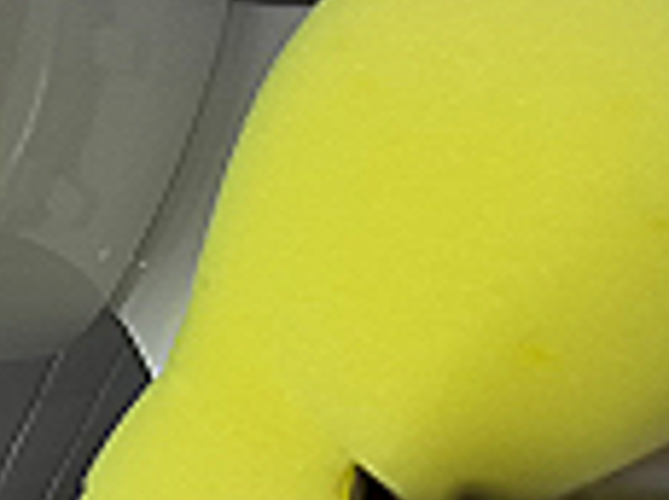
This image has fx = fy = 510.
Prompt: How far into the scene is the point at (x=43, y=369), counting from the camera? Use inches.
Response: 22

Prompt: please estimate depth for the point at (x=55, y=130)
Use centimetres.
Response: 24

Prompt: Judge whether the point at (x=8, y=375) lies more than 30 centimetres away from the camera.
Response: yes

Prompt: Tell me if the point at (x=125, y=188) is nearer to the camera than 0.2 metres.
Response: no

